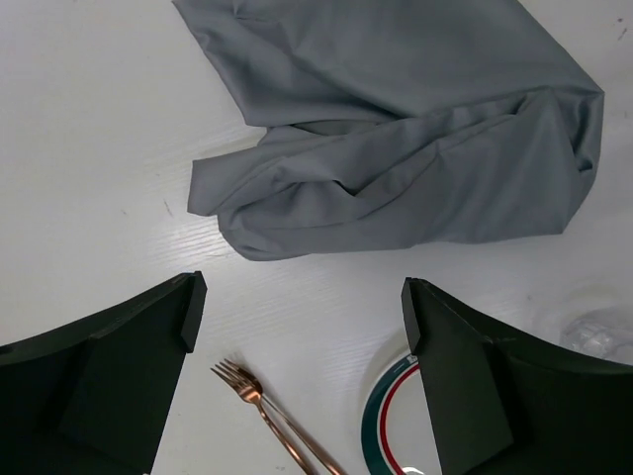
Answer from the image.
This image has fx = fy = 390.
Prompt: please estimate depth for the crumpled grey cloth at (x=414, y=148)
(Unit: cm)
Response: Approx. 33 cm.

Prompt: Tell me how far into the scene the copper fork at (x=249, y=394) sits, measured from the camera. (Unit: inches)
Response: Approx. 16 in.

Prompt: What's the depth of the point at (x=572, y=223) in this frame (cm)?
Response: Approx. 35 cm.

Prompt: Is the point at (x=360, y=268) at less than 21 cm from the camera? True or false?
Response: False.

